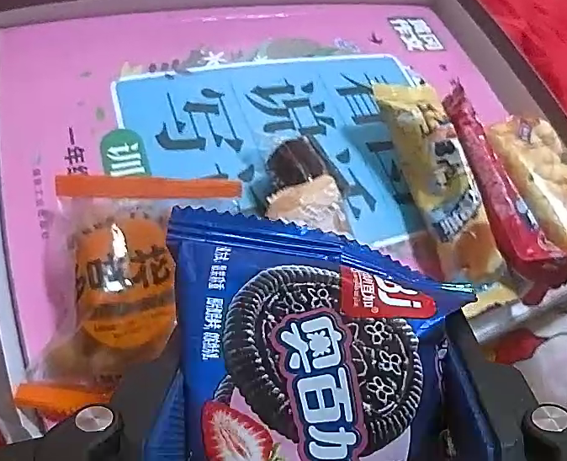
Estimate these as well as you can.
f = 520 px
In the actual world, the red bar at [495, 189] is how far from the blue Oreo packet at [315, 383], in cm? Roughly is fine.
17 centimeters
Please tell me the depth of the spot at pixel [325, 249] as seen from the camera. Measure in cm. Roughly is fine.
11 centimeters
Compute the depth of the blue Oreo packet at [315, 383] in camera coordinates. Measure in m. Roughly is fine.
0.09 meters
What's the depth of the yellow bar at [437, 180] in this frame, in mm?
226 millimeters
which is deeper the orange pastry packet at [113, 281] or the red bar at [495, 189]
the red bar
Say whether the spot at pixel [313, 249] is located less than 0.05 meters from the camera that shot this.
no
